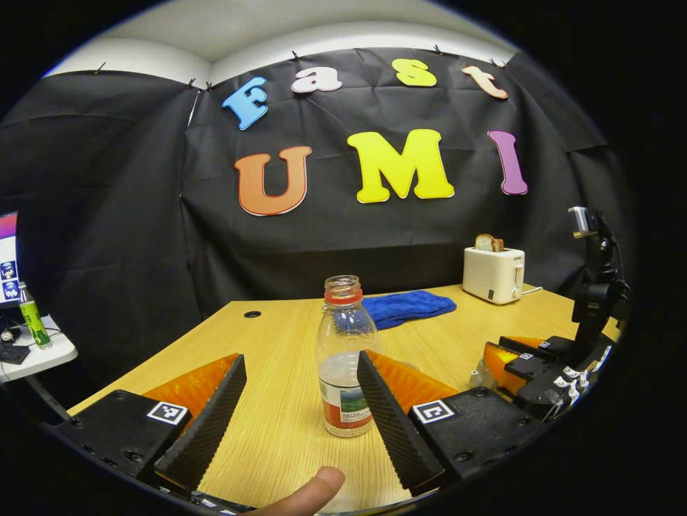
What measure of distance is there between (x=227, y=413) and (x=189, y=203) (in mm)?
858

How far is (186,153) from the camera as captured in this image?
0.67 m

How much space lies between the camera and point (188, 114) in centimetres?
64.5

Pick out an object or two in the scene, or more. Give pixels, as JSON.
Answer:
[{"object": "side table", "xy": [33, 359]}, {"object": "uncapped clear water bottle", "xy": [343, 358]}, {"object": "wooden table", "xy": [279, 444]}]

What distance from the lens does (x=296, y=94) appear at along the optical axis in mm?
680

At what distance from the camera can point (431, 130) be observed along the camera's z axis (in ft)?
2.17

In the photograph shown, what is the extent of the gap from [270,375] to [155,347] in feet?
1.82

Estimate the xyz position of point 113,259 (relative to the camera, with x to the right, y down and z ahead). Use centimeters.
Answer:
(-67.4, 0.1, 41.0)

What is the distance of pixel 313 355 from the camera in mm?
392

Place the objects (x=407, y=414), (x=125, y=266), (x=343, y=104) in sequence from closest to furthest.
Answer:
(x=407, y=414)
(x=125, y=266)
(x=343, y=104)

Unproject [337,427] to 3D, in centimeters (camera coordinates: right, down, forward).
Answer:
(0.4, 20.8, 18.1)

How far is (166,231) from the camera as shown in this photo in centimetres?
60.7

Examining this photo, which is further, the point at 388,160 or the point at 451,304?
the point at 388,160

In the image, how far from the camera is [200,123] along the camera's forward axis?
67.3cm

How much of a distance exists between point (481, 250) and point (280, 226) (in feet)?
2.15

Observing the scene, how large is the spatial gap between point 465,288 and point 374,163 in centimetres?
55.2

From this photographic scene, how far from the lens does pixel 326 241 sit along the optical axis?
2.316 feet

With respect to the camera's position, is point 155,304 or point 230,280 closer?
point 155,304
